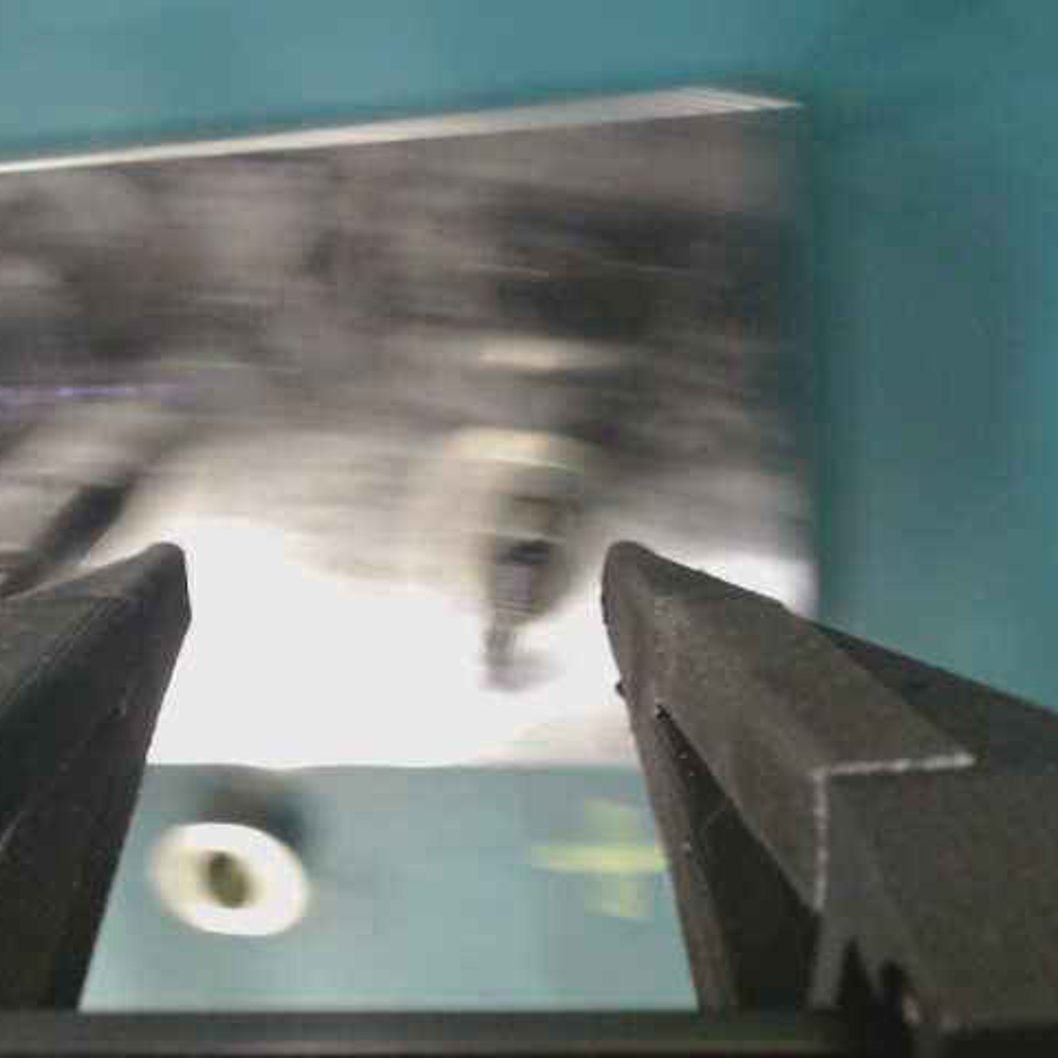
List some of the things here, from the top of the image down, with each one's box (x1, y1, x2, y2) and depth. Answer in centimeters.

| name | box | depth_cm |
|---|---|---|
| yellow-green cross | [531, 800, 668, 919] | 26.2 |
| white and black ring | [148, 822, 311, 937] | 27.5 |

